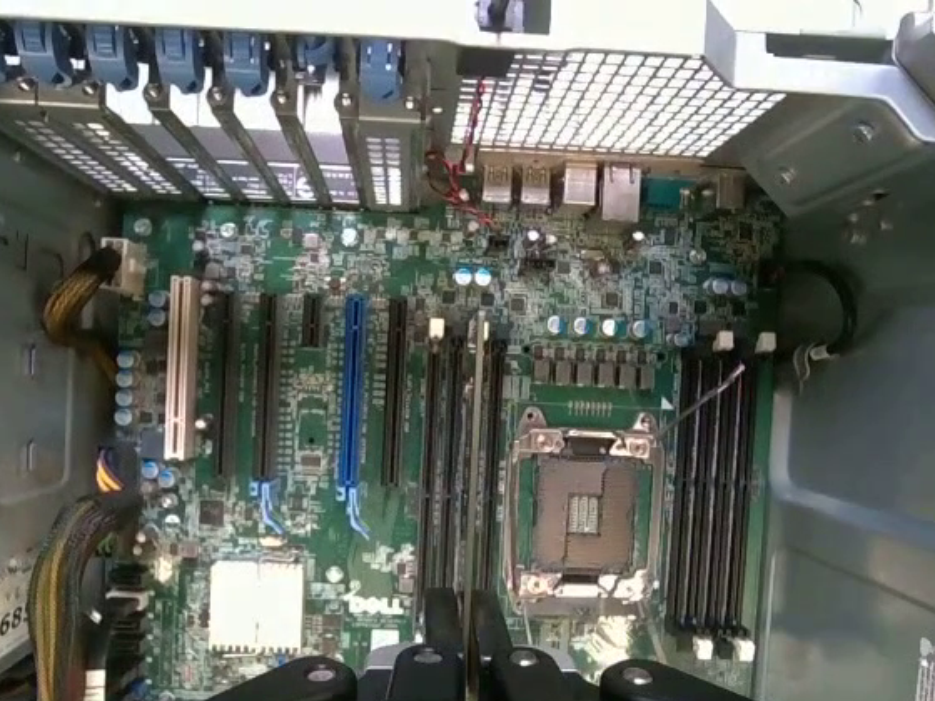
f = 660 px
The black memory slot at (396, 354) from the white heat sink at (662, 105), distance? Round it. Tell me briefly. Around 15 cm.
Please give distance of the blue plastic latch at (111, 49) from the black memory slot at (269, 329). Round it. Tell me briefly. Straight line: 14 cm.
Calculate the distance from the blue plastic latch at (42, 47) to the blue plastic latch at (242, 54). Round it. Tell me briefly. It's about 6 cm.
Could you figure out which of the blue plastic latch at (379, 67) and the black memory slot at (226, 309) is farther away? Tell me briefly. I think the black memory slot.
